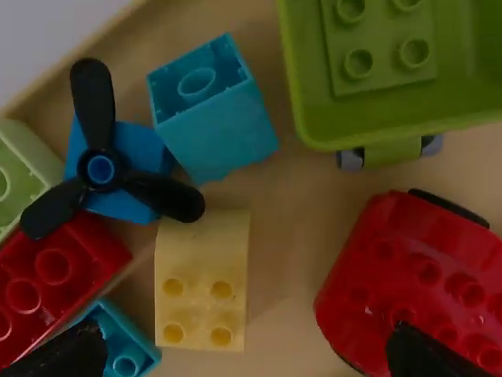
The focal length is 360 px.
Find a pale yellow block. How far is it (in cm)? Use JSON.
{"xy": [201, 281], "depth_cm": 11.9}
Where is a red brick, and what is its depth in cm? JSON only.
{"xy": [30, 294], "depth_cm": 12.5}
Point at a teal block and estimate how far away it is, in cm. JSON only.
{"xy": [215, 113], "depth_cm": 10.4}
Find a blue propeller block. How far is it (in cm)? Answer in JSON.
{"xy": [101, 169], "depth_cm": 11.1}
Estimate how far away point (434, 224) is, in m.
0.108
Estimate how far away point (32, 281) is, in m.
0.122
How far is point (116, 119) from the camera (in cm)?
13.5
